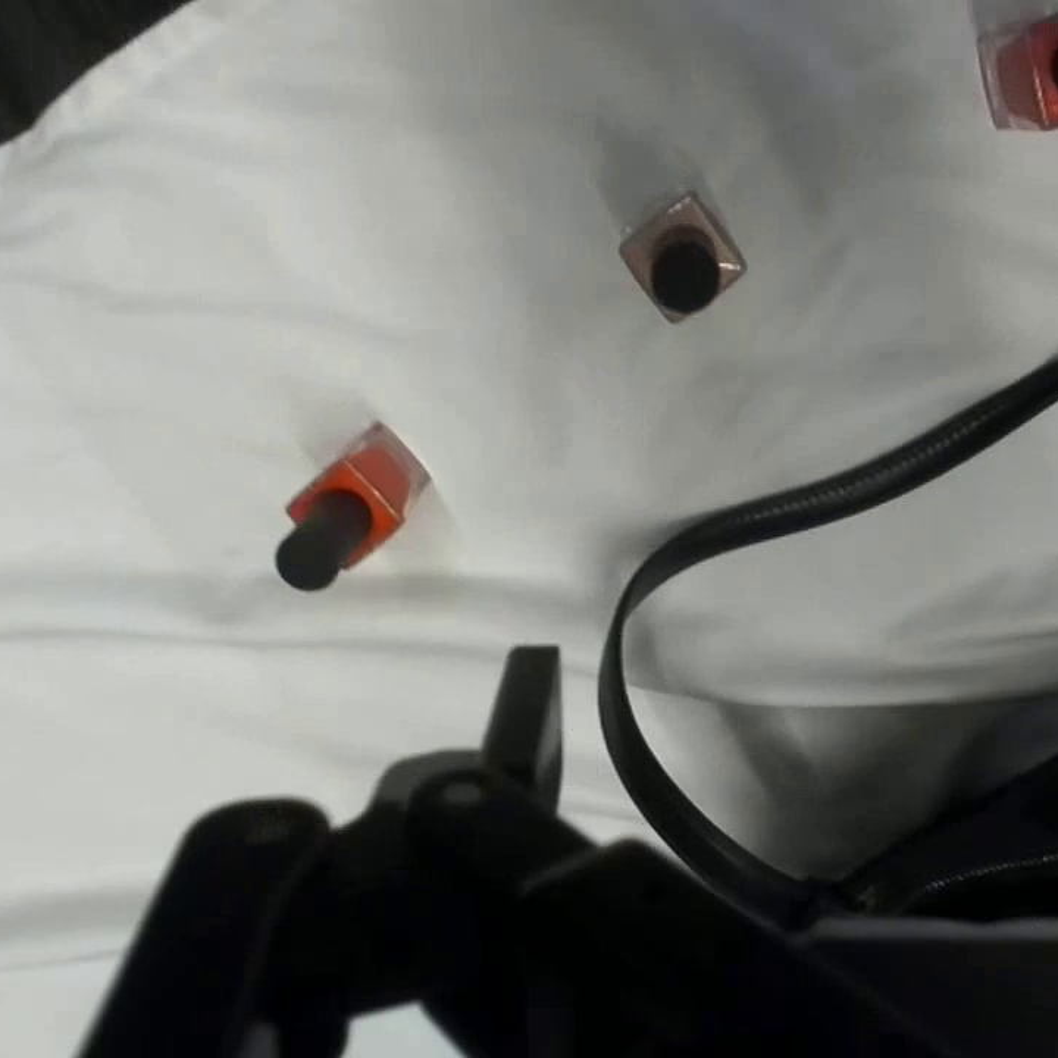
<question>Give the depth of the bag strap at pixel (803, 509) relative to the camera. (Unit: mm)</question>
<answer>359mm.</answer>
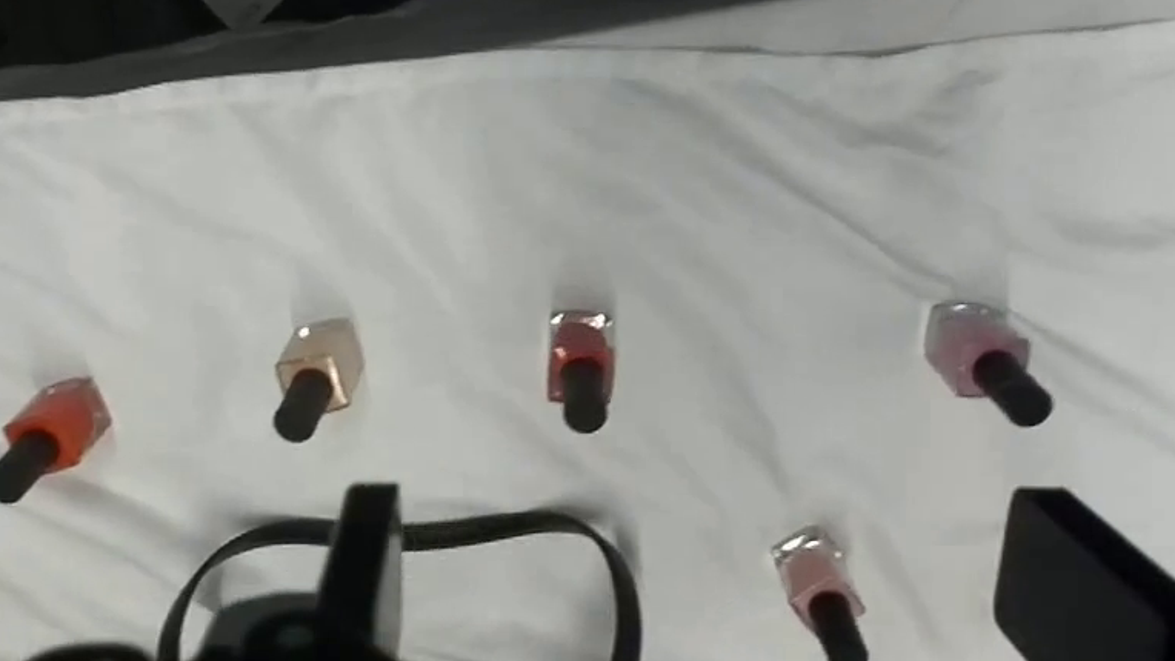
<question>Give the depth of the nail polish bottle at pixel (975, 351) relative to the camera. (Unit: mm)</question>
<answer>463mm.</answer>
